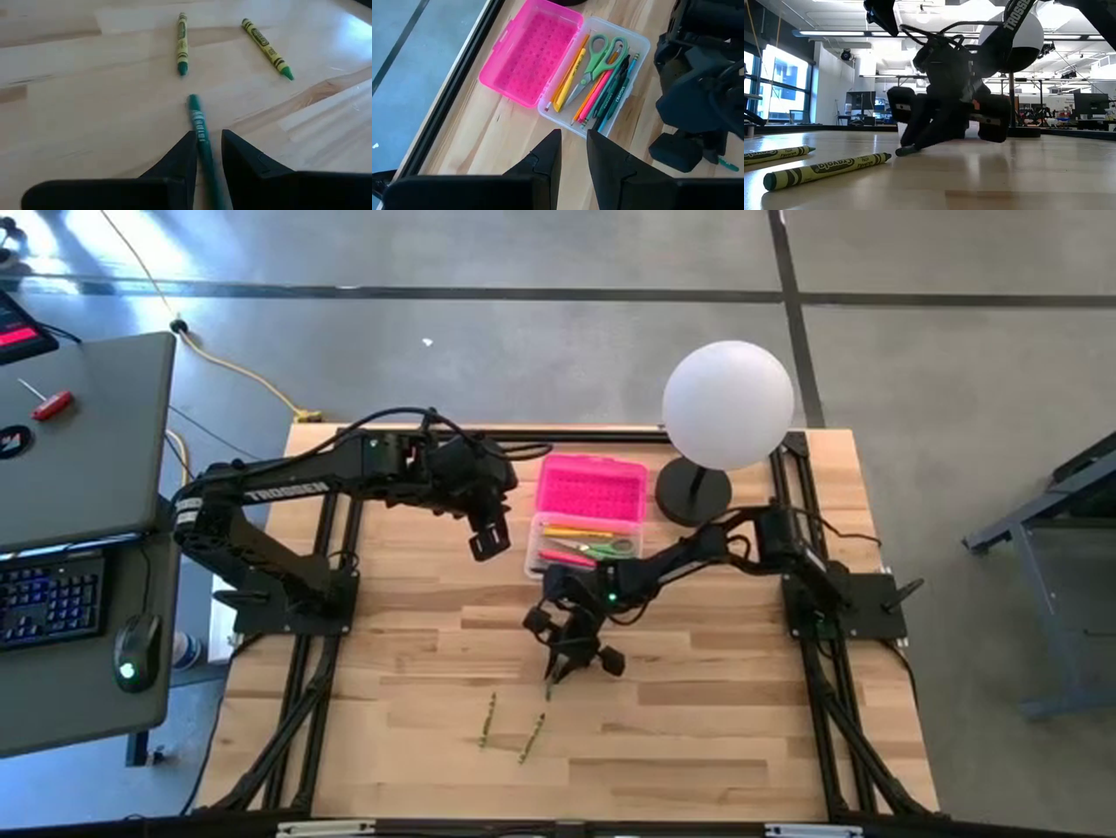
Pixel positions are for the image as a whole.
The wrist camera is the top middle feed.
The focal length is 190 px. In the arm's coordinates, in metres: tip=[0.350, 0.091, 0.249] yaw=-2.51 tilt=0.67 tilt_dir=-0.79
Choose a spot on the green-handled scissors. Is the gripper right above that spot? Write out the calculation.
Green-handled scissors: at (595, 59)
Going straight down, the gripper lands at: (581, 157)
Gap right in the image ~ 0.035 m
Gap up in the image ~ 0.181 m
Image right, in the arm's axes = (cos(yaw), sin(yaw)) = (cos(-2.51), sin(-2.51)) = (-0.807, -0.590)
Image up, in the arm's axes = (-sin(yaw), cos(yaw)) = (0.590, -0.807)
Move = gap right * image right + gap up * image up = 0.035 * (-0.807, -0.590) + 0.181 * (0.590, -0.807) = (0.079, -0.167) m
New position = tip + move = (0.350, 0.091) + (0.079, -0.167) = (0.429, -0.076) m
Distance to move = sqrt(0.079**2 + (-0.167)**2) = 0.185 m
Lined up (within 0.02 m)? 0.185 >= 0.02, so no
